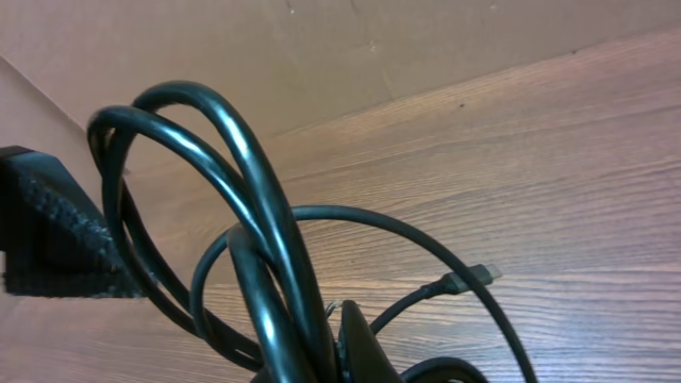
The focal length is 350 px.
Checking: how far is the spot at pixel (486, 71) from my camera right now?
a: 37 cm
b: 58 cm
b

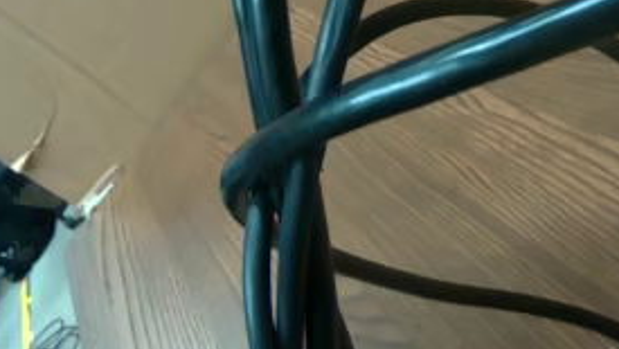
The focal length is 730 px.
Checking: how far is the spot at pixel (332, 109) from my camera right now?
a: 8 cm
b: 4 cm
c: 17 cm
a

